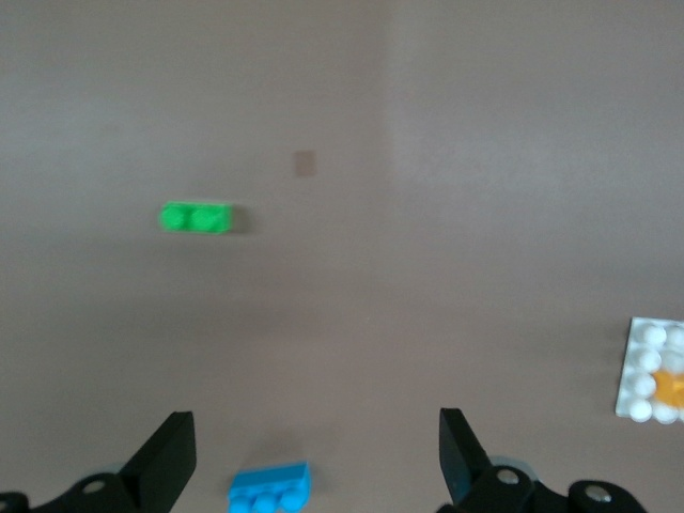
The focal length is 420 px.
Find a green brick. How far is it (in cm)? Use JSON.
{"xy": [179, 216], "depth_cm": 44.8}
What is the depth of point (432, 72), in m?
0.47
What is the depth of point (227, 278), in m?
0.50
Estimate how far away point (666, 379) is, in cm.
49.8
